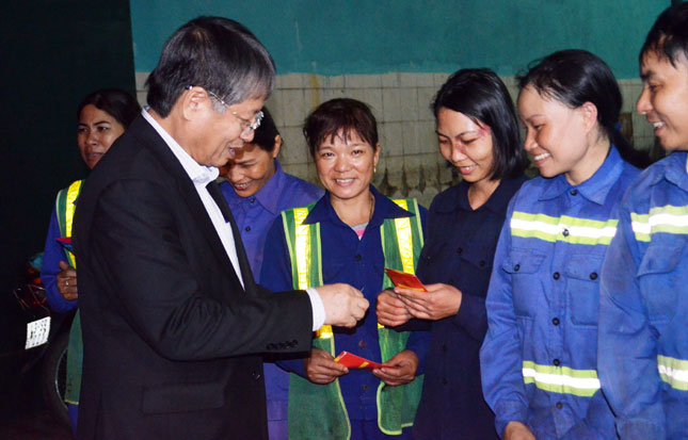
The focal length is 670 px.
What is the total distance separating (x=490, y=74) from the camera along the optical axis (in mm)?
2557

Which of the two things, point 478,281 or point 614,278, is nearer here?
point 614,278

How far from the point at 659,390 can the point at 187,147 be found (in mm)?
1470

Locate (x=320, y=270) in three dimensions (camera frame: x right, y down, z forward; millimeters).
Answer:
(-96, 205, 2729)

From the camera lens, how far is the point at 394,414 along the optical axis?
258 centimetres

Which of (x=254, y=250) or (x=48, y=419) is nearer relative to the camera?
(x=254, y=250)

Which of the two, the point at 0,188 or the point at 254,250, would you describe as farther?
the point at 0,188

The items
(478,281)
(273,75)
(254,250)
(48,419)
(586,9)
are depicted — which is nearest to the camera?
(273,75)

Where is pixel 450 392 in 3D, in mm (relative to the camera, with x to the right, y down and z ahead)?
(387, 627, 2418)

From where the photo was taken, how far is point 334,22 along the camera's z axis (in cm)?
749

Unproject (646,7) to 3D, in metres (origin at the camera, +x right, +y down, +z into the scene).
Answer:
(5.41, -3.79, 11.90)

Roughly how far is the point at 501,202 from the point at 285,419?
4.57 feet

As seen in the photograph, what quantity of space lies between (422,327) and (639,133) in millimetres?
10481

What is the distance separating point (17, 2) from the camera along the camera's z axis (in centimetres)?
561

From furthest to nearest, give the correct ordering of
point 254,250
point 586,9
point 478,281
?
point 586,9, point 254,250, point 478,281

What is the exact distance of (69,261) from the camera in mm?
3256

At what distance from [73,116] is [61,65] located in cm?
45

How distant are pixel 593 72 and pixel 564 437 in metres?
1.12

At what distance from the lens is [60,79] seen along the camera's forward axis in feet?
19.3

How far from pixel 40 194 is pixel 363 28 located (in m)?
4.02

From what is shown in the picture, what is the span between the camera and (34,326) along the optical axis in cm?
468

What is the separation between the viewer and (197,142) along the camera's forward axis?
1.96 m

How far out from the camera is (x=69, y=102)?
5926mm
